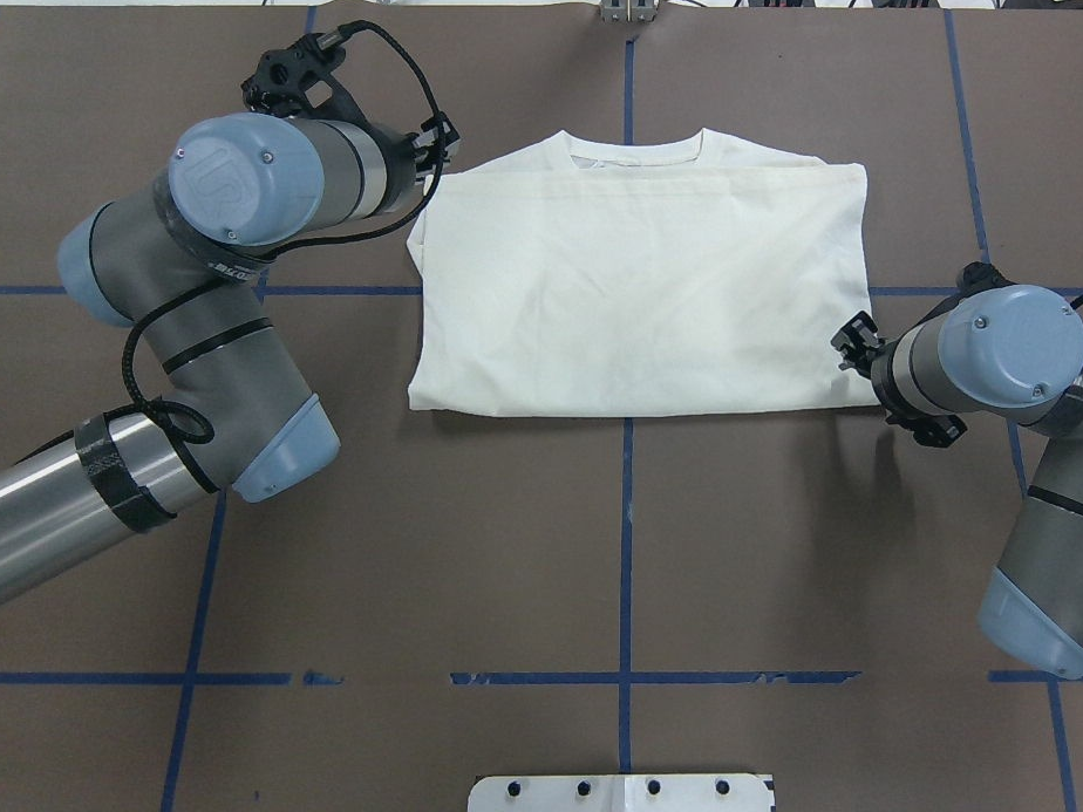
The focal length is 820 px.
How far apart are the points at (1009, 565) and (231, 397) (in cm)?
53.3
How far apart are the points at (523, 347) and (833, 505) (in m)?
0.356
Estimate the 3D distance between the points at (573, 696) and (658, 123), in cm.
64.9
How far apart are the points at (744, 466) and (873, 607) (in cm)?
18.2
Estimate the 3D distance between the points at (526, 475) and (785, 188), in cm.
43.7
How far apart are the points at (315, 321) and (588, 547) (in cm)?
38.9
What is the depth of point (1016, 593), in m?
0.546
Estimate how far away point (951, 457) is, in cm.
83.7
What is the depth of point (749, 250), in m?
0.905
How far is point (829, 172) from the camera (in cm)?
94.1
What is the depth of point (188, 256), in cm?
52.4
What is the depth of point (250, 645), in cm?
76.5
